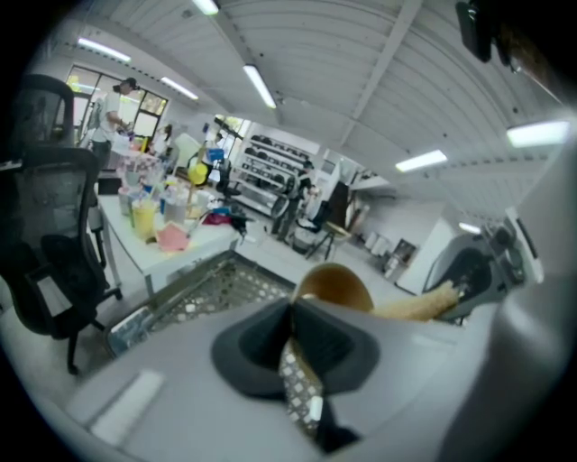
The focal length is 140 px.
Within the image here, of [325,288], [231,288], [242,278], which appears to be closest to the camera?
[325,288]

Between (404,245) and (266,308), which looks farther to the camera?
(404,245)

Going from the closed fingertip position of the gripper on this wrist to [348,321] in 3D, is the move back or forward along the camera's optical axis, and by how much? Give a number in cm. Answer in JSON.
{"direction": "back", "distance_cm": 5.4}

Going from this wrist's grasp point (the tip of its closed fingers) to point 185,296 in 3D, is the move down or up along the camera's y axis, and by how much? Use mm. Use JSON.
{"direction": "down", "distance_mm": 151}

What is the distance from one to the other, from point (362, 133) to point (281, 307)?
3192 mm

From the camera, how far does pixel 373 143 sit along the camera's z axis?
2.243 meters

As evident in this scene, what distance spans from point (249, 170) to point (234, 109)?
2118mm

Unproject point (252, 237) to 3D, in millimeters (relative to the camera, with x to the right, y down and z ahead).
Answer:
(-613, 117, 2209)

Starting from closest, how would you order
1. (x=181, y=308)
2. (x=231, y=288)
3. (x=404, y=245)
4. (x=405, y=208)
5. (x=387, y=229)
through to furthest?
(x=181, y=308), (x=231, y=288), (x=404, y=245), (x=405, y=208), (x=387, y=229)

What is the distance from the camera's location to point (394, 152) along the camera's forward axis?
210.3 centimetres

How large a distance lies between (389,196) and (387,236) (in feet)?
5.279

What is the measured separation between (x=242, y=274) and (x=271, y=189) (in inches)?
130.94

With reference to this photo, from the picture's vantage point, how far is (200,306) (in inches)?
13.30

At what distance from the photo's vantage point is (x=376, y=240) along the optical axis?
387.2 cm

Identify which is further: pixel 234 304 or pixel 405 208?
pixel 405 208

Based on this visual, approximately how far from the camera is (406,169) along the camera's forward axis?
1.891 metres

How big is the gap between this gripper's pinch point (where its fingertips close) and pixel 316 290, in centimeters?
3.7

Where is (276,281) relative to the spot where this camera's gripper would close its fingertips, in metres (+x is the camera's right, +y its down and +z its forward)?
(-0.069, 0.178, 0.488)

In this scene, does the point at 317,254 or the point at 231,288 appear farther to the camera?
the point at 317,254

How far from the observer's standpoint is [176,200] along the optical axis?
1.337ft

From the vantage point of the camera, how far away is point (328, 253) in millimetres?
2294

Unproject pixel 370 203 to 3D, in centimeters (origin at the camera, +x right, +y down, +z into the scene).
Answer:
(336.5, -114.5, 514.4)

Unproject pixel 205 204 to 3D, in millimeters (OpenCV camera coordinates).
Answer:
(-463, -145, 666)

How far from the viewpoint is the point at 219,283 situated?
0.450 meters

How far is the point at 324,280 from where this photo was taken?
0.454 ft

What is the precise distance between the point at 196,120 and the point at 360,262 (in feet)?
22.115

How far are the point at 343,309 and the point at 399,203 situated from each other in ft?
17.236
